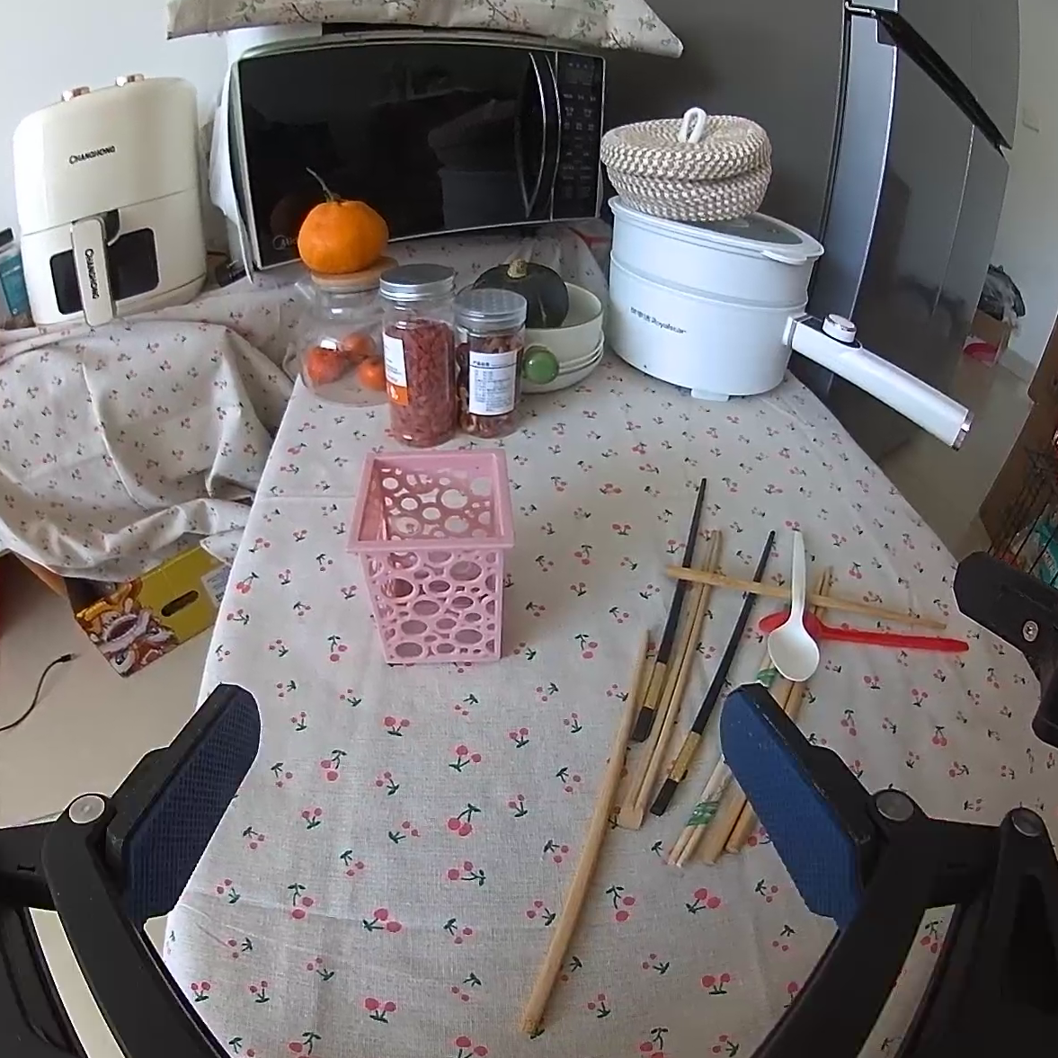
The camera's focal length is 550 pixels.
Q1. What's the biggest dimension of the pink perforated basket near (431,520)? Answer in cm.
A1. About 12.0 centimetres.

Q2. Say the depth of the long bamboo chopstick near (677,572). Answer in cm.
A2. Its depth is about 35.4 centimetres.

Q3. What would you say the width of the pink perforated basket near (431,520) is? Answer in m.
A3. 0.068 metres or so.

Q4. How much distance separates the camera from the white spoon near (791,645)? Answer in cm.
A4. Approximately 30.5 centimetres.

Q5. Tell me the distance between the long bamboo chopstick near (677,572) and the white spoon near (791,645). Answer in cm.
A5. Close to 9.2 centimetres.

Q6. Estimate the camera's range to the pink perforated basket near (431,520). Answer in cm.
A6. I'd say 32.8 centimetres.

